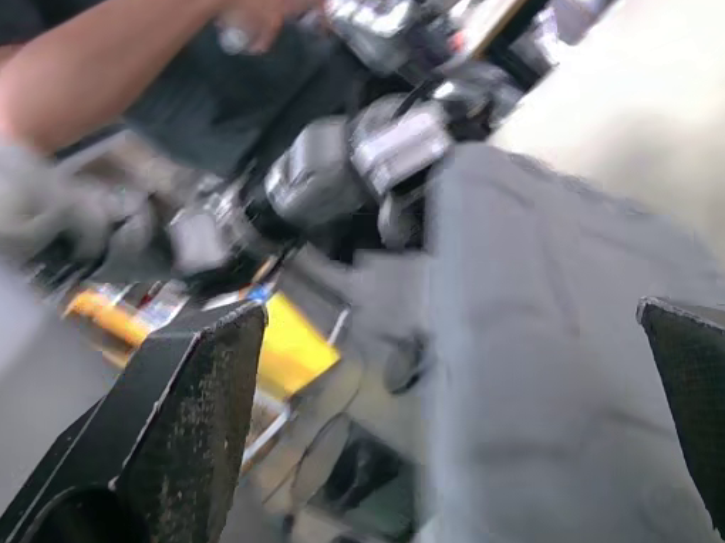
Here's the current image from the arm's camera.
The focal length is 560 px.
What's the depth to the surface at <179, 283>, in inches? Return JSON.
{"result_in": 16.8}
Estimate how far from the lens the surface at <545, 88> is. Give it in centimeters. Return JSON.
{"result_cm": 65.5}
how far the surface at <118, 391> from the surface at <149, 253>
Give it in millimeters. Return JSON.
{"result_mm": 367}
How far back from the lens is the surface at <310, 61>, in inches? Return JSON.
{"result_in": 32.9}
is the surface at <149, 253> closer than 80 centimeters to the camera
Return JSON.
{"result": true}
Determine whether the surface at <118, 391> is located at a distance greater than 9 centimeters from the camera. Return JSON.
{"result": false}
